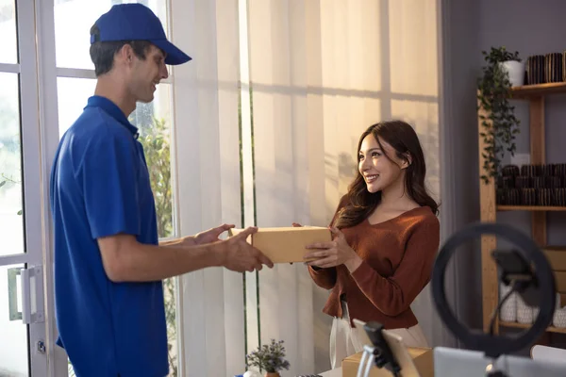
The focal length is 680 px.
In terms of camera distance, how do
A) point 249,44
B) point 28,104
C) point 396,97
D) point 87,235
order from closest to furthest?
1. point 87,235
2. point 28,104
3. point 249,44
4. point 396,97

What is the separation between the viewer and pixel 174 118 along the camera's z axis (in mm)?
2623

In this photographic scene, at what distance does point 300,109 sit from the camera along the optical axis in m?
3.05

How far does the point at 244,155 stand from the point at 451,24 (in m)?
2.17

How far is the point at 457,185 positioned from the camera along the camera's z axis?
4473mm

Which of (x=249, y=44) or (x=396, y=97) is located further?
(x=396, y=97)

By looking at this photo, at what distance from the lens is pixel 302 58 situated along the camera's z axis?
3041 mm

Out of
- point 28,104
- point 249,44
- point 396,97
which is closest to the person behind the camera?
point 28,104

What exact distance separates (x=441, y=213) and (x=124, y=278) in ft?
9.46

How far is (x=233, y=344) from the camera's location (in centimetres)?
279

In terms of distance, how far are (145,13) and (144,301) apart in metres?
0.76

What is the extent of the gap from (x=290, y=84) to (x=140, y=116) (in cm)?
75

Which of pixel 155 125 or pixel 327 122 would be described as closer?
pixel 155 125

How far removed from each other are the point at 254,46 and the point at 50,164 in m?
1.03

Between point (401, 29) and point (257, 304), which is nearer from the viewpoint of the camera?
point (257, 304)

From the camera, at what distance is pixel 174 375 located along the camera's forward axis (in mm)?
2643

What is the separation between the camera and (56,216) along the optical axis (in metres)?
1.73

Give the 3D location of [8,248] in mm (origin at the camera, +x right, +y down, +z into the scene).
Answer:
(-914, 199, 2258)

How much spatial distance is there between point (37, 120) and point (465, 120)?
303cm

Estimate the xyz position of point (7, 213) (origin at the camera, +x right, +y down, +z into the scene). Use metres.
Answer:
(-0.92, 0.08, 2.26)

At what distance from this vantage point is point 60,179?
5.47 ft

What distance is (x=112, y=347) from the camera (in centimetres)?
167

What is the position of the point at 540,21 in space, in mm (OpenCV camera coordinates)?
(1671, -1089, 4418)
